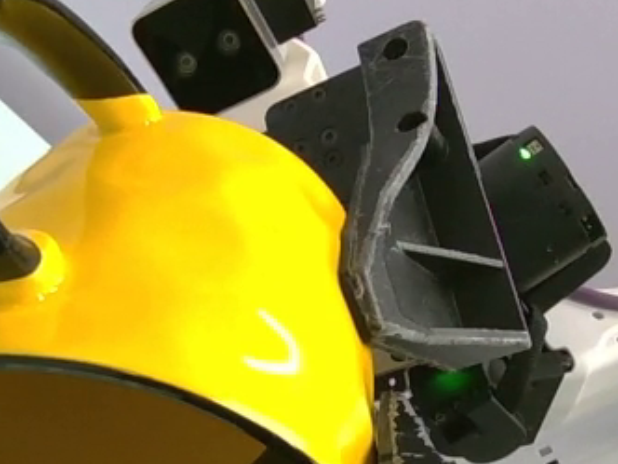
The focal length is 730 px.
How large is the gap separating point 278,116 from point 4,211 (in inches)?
5.34

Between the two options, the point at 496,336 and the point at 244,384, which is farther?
the point at 496,336

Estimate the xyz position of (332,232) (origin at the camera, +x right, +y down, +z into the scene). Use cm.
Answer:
(0.5, 0.0, 14.7)

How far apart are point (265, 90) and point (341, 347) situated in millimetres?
165

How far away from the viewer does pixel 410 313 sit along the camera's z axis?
152 mm

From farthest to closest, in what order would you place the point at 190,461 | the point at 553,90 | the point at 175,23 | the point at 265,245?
1. the point at 553,90
2. the point at 175,23
3. the point at 190,461
4. the point at 265,245

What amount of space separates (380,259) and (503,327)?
0.058 metres

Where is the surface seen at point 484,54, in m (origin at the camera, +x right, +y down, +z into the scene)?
(0.166, -0.165, 0.696)

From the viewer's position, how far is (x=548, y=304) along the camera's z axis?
12.78 inches

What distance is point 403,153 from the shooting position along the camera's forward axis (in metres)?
0.177

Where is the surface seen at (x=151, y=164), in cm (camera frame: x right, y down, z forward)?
(-2.6, -1.1, 12.7)

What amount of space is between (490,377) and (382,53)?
6.84 inches

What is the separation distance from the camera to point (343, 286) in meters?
0.134

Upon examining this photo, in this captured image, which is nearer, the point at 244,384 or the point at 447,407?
the point at 244,384

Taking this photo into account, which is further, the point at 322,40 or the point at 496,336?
the point at 322,40

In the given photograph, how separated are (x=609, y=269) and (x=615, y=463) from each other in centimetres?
33.6

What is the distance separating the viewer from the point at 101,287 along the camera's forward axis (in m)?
0.101

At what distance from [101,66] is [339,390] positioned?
0.069m

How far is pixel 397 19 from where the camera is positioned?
2.306ft

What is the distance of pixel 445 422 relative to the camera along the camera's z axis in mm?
316

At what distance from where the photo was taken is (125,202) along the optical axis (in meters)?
0.117

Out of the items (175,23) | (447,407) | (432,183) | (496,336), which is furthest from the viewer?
(447,407)

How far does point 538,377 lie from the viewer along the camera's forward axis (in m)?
0.338
